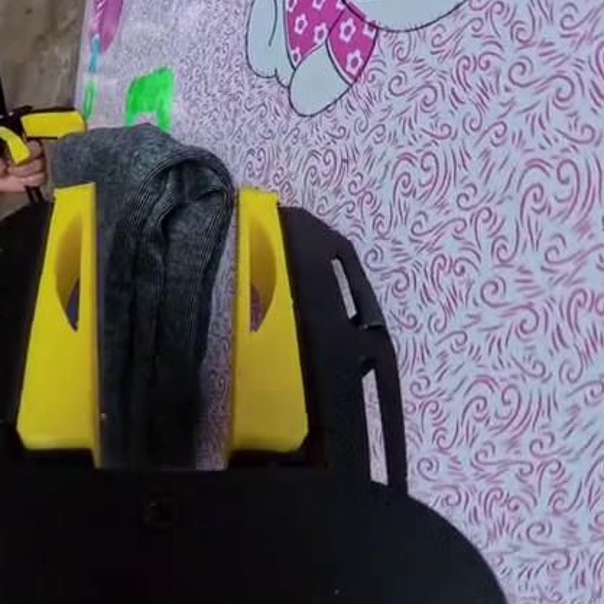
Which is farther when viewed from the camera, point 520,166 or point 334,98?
point 334,98

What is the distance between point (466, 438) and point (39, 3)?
129.98 inches

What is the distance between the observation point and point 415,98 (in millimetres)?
154

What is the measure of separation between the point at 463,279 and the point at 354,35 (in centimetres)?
11.8

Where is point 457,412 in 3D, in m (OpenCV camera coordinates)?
(0.062, 0.044, 0.159)

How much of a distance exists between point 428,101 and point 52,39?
3.16 m

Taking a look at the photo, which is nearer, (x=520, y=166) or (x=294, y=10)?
(x=520, y=166)

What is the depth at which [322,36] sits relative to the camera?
0.18 metres

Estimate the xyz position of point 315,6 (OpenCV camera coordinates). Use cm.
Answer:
(1.8, -14.8, 17.8)

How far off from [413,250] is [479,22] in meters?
0.09

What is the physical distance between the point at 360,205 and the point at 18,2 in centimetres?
320.3

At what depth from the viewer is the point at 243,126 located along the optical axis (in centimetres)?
23.4

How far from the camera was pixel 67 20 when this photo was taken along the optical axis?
210.0 centimetres

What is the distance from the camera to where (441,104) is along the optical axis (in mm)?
147

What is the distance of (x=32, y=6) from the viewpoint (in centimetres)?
187.9

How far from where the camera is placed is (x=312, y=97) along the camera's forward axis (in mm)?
192

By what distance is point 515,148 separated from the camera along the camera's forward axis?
131 millimetres

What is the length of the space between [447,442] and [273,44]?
0.713 ft

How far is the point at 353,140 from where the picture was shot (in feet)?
0.59

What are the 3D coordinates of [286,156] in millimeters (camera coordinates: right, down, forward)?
(-6, -76, 211)
